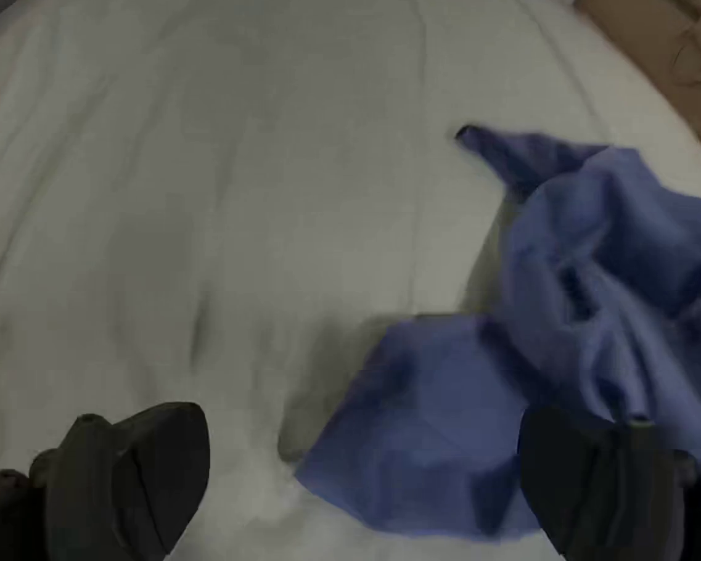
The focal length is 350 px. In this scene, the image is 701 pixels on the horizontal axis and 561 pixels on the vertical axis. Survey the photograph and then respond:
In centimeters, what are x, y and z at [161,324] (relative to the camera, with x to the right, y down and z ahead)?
(-8.6, 2.1, 14.5)

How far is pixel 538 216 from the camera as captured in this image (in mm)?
179

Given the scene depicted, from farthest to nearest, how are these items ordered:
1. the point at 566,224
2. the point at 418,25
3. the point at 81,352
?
1. the point at 418,25
2. the point at 566,224
3. the point at 81,352

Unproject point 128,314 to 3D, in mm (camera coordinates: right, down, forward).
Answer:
(-104, 18, 144)

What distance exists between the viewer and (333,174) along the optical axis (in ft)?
0.65

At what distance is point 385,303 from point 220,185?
111mm

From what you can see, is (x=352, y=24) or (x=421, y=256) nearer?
(x=421, y=256)

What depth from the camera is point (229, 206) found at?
0.18 metres

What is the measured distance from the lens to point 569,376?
130mm

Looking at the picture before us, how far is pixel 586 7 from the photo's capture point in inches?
24.00

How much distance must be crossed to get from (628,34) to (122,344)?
1.04 meters

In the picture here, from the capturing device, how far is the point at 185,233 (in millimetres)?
167

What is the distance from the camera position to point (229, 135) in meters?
0.20

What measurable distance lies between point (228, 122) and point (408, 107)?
0.13 meters

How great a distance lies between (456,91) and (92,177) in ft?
0.94

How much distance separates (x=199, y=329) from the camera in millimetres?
147

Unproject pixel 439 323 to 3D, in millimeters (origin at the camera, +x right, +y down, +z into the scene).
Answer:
(40, 20, 153)

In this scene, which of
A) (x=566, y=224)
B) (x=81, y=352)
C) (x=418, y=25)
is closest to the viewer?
(x=81, y=352)

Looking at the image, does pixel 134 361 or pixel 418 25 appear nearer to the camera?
pixel 134 361

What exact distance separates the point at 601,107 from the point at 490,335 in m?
0.37

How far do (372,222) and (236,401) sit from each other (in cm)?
11.2

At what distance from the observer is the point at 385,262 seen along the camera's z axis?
0.17 m

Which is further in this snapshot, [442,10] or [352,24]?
[442,10]
